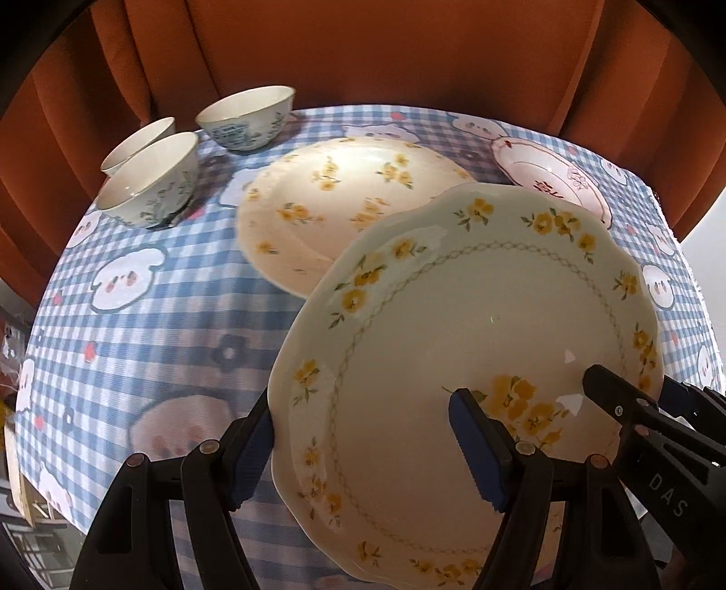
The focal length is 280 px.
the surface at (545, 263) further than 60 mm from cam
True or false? true
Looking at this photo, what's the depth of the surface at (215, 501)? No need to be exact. Approximately 50 mm.
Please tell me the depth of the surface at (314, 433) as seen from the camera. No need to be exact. 109 mm or so.
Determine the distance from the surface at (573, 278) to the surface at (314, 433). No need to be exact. My estimate is 148 mm.
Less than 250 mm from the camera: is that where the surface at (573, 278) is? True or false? true
